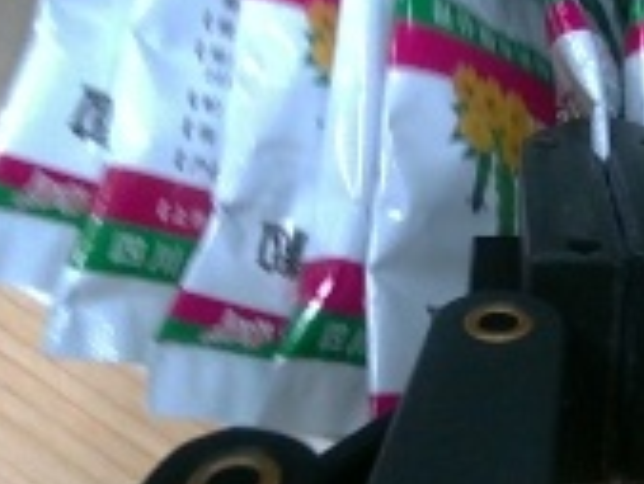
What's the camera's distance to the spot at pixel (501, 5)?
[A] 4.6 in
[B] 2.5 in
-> [A]
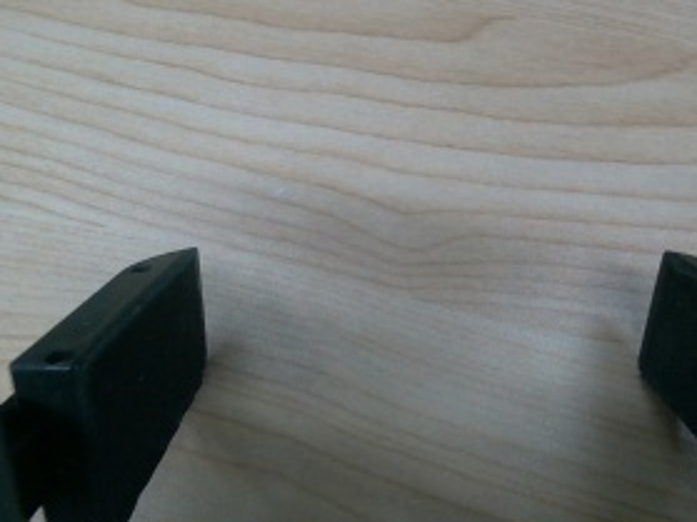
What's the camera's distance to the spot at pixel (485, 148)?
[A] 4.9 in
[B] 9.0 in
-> [A]
